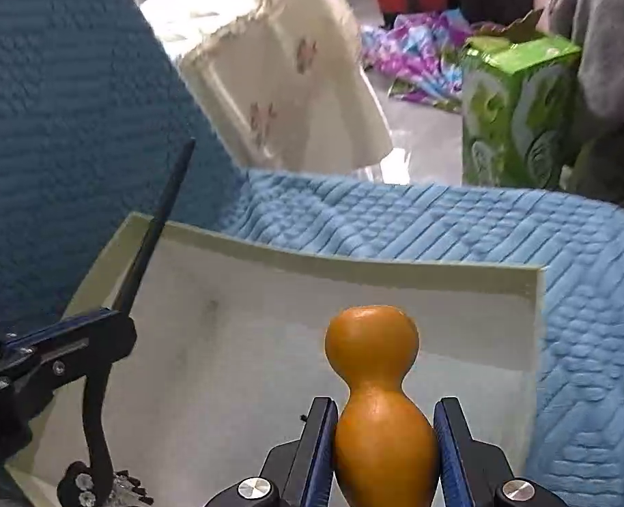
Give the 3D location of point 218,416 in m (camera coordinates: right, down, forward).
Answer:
(-0.066, 0.107, 0.264)

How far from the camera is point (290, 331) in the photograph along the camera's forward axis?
0.925 feet

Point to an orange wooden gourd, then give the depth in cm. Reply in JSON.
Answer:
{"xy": [381, 427], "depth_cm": 9.4}

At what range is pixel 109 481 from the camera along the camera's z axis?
0.144 metres

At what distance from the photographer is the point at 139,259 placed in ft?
0.532

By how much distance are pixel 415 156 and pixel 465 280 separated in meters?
0.864

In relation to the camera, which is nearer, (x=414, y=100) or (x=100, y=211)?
(x=100, y=211)

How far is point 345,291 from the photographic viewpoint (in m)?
0.196

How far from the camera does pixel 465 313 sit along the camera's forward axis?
0.553 feet

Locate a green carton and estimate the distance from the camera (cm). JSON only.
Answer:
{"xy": [514, 113], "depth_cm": 56.2}

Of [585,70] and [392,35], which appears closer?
[585,70]

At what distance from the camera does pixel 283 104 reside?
1.736ft

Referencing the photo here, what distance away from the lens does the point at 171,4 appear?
48.1cm

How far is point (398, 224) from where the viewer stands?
12.38 inches

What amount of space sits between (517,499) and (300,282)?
15.9cm

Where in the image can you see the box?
(528, 338)

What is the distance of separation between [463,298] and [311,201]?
0.712ft

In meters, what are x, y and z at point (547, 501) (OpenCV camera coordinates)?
(0.044, 0.047, 0.060)

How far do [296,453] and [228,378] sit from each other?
0.666 feet

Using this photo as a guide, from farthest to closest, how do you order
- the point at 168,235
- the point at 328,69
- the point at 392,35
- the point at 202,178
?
the point at 392,35 > the point at 328,69 > the point at 202,178 > the point at 168,235
